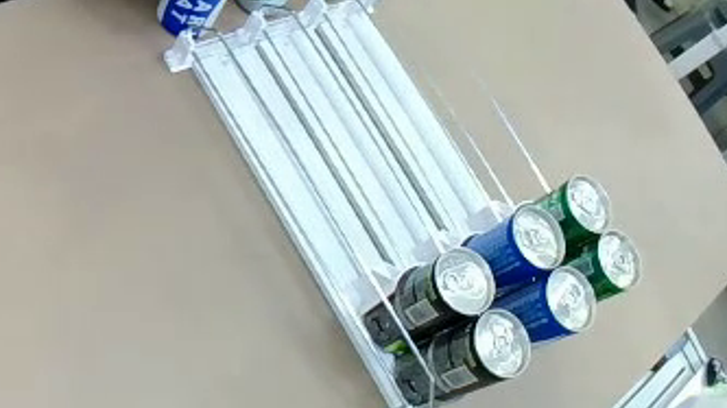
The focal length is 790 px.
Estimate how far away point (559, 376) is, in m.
0.735
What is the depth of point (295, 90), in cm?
70.7
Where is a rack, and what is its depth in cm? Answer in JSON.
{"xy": [374, 177], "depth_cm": 70.9}
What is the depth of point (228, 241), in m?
0.637
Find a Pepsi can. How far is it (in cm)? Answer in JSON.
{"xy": [553, 308], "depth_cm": 56.9}
